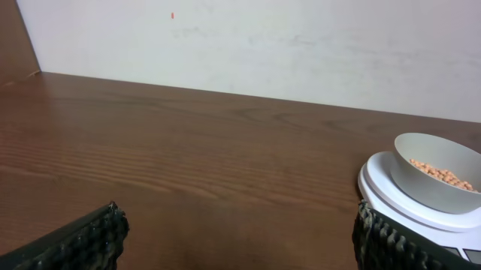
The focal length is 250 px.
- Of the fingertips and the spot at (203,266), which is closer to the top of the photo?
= the fingertips
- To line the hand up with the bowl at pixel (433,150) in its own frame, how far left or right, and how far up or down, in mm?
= 269 to the right and 97 down
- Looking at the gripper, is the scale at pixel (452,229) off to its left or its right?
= right
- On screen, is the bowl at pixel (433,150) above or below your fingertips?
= above
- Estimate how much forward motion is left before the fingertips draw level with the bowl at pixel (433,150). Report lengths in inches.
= 8.9
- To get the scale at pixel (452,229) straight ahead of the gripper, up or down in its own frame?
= down
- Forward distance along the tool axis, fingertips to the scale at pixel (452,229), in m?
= 0.129
